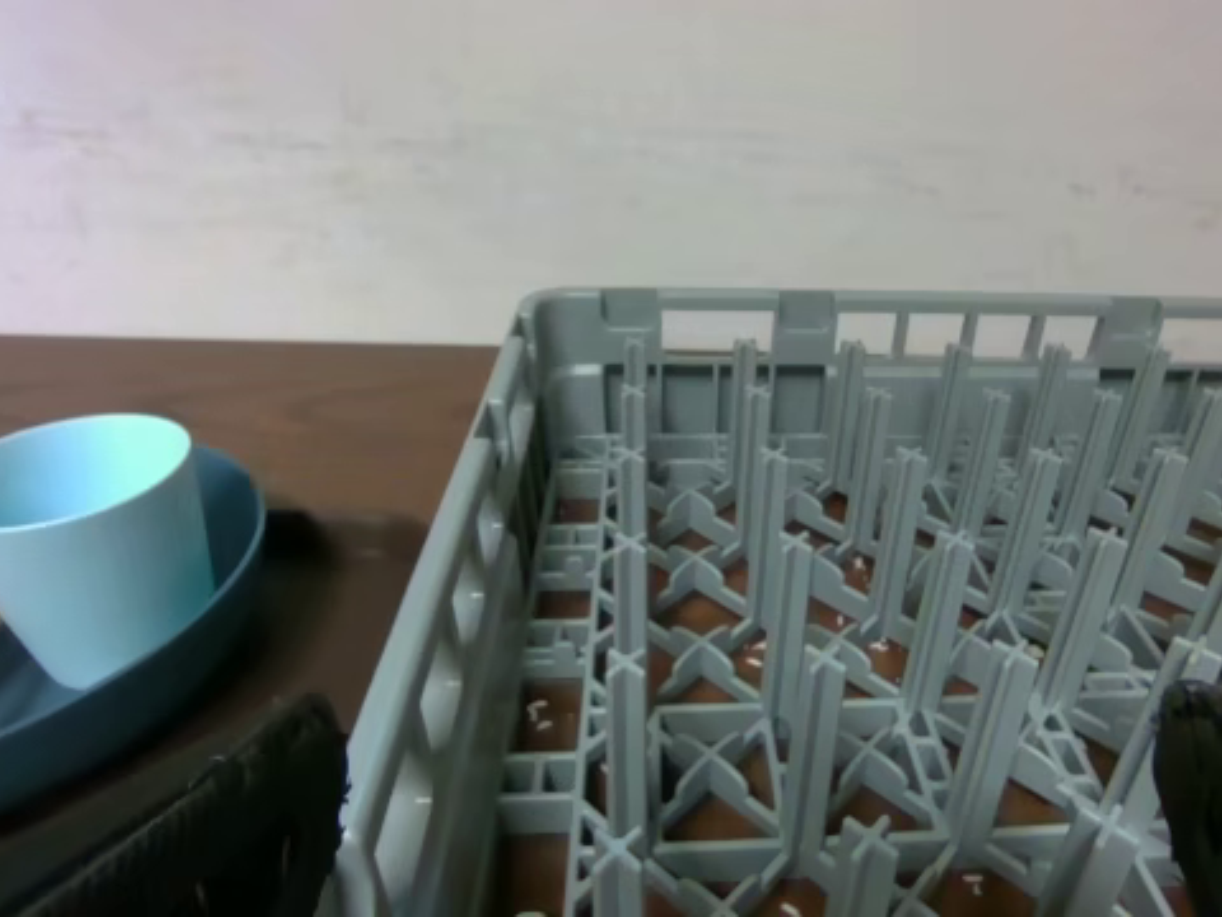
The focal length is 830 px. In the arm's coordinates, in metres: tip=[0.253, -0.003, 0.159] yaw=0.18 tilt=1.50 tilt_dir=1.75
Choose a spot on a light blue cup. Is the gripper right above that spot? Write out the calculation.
Light blue cup: at (108, 561)
Where the gripper would land: below the picture
Error right in the picture ≈ -0.207 m
Error up in the picture ≈ 0.154 m
Picture right, in the arm's axes = (cos(yaw), sin(yaw)) = (cos(0.18), sin(0.18)) = (0.984, 0.179)
Picture up, in the arm's axes = (-sin(yaw), cos(yaw)) = (-0.179, 0.984)
Move = error right * picture right + error up * picture up = -0.207 * (0.984, 0.179) + 0.154 * (-0.179, 0.984) = (-0.231, 0.114) m
New position = tip + move = (0.253, -0.003) + (-0.231, 0.114) = (0.022, 0.111) m
Distance to move = sqrt((-0.231)^2 + 0.114^2) = 0.258 m
Lined up (within 0.02 m)? 0.258 >= 0.02, so no
